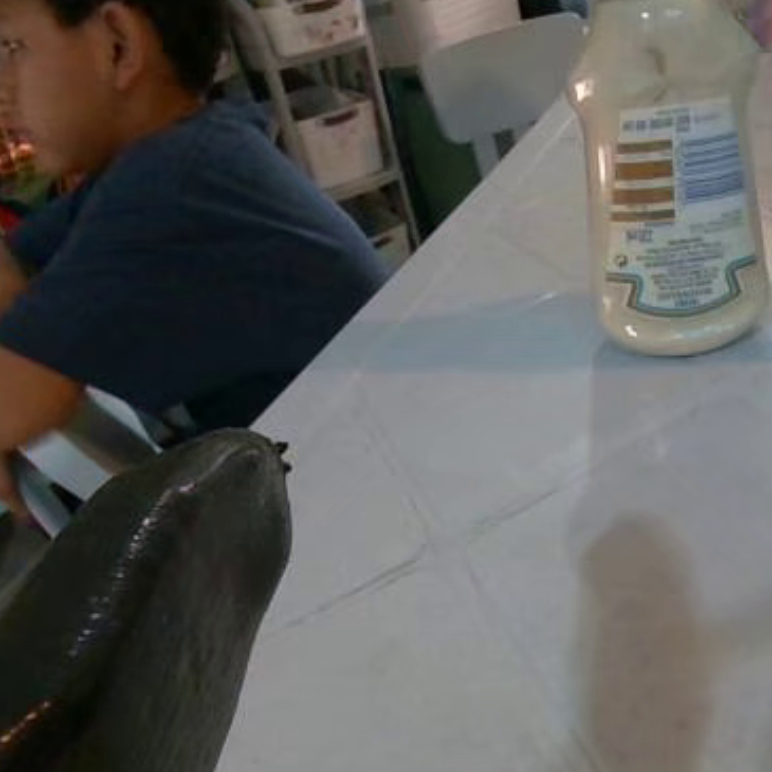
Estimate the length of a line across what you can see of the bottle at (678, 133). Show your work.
Physical size ~ 4.8 cm
Endpoints: (587, 139), (745, 130)
Size in pixels = sqrt((745 - 587)**2 + (139 - 130)**2) = 158 px
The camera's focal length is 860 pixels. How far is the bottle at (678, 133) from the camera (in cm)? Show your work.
Depth = focal length * physical size / size in pixels = 860 * 4.8 / 158 = 26.1 cm
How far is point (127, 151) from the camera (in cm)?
68.8
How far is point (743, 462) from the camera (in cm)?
24.3
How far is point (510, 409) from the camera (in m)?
0.289
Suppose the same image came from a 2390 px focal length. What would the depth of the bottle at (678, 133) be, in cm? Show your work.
Depth = focal length * physical size / size in pixels = 2390 * 4.8 / 158 = 72.6 cm
